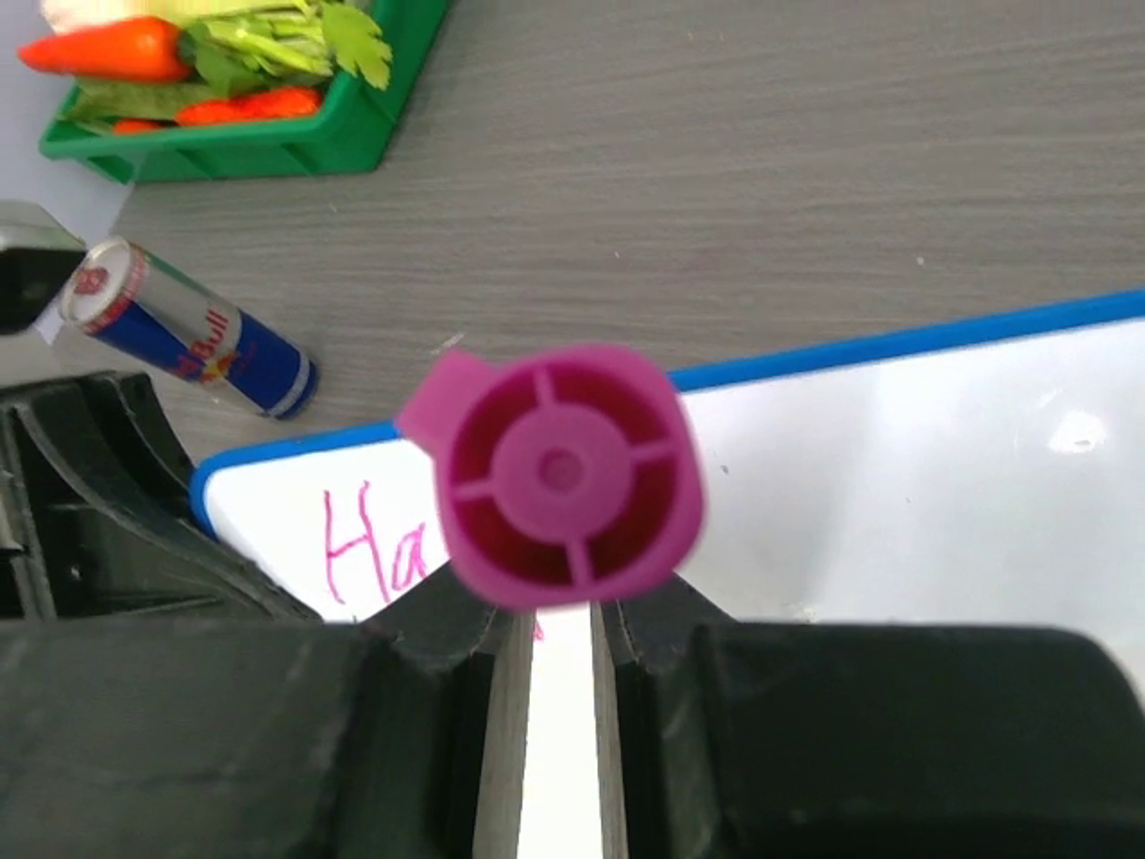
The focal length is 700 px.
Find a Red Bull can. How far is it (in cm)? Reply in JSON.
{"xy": [126, 296], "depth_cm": 33.8}
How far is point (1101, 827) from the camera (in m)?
0.03
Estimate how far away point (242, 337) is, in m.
0.39
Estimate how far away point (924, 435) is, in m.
0.17
